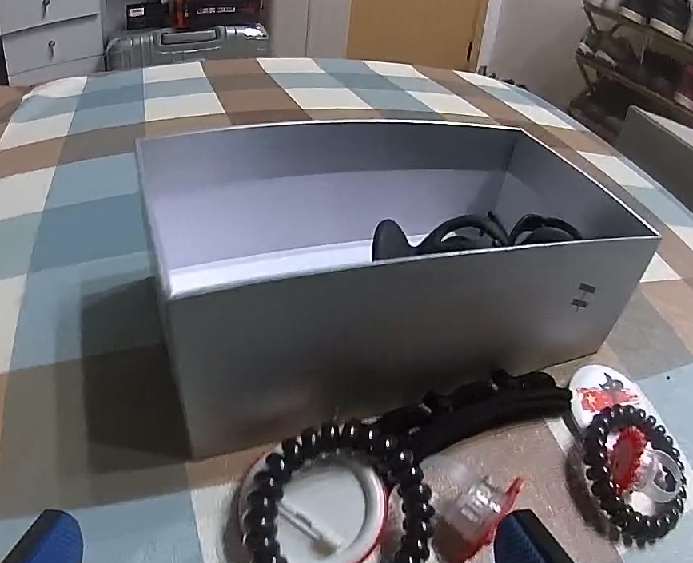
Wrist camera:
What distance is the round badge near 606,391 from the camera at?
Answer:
17.6 centimeters.
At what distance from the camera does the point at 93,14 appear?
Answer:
126.5 centimeters.
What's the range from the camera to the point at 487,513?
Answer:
12.0 centimeters.
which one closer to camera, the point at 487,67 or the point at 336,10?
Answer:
The point at 336,10.
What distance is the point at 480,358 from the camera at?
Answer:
16.4 centimeters.
